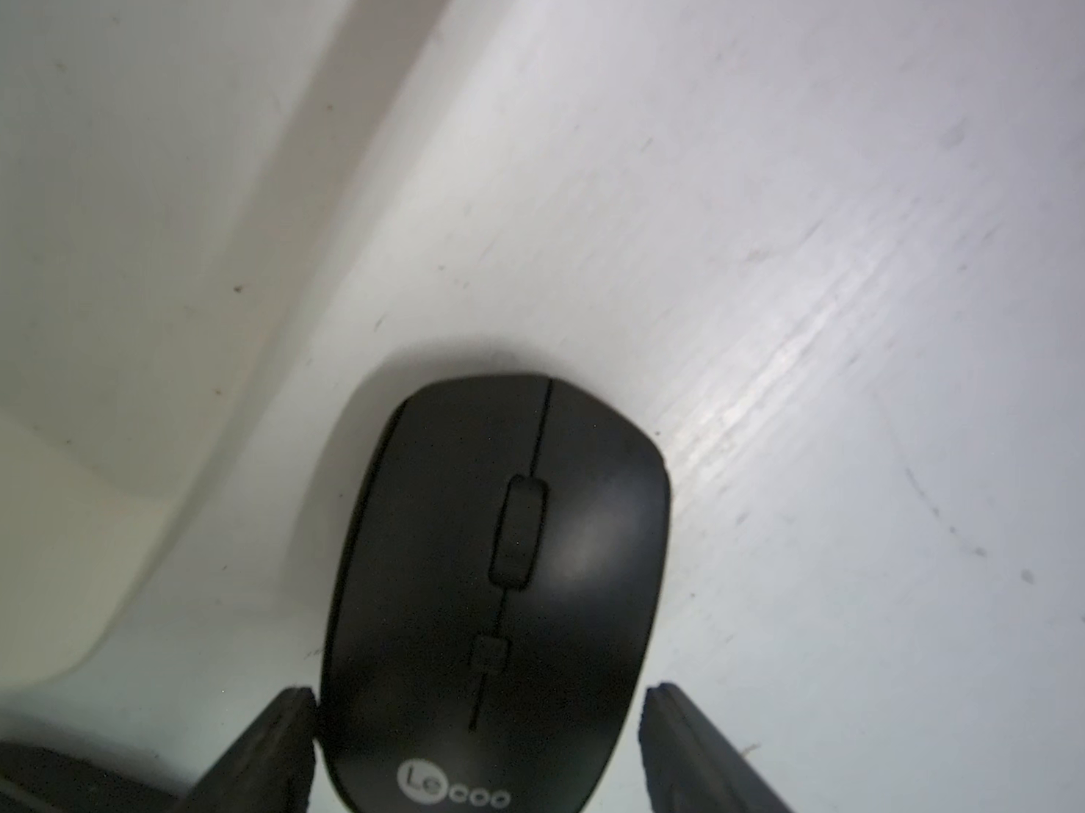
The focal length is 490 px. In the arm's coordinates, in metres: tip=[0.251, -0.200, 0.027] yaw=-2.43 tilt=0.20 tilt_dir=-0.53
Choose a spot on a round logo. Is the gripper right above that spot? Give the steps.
Round logo: pixel (420, 775)
Where the gripper would land: (485, 707)
Offset right in the picture ≈ -0.011 m
Offset up in the picture ≈ -0.004 m
Picture right, in the arm's axes = (cos(yaw), sin(yaw)) = (cos(-2.43), sin(-2.43)) = (-0.757, -0.653)
Picture up, in the arm's axes = (-sin(yaw), cos(yaw)) = (0.653, -0.757)
Move = offset right · picture right + offset up · picture up = -0.011 · (-0.757, -0.653) + (-0.004) · (0.653, -0.757) = (0.006, 0.010) m
New position = tip + move = (0.251, -0.200) + (0.006, 0.010) = (0.257, -0.190) m
Length of the move = √(0.006² + 0.010²) = 0.012 m
Lined up (within 0.02 m)? 0.012 < 0.02, so yes
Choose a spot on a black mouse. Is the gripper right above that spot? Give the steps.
Black mouse: pixel (499, 583)
Where the gripper would land: (485, 707)
Offset right in the picture ≈ 0.002 m
Offset up in the picture ≈ 0.027 m
Picture right, in the arm's axes = (cos(yaw), sin(yaw)) = (cos(-2.43), sin(-2.43)) = (-0.757, -0.653)
Picture up, in the arm's axes = (-sin(yaw), cos(yaw)) = (0.653, -0.757)
Move = offset right · picture right + offset up · picture up = 0.002 · (-0.757, -0.653) + 0.027 · (0.653, -0.757) = (0.016, -0.022) m
New position = tip + move = (0.251, -0.200) + (0.016, -0.022) = (0.267, -0.222) m
Length of the move = √(0.016² + (-0.022)²) = 0.027 m
Lined up (within 0.02 m)? 0.027 ≥ 0.02, so no
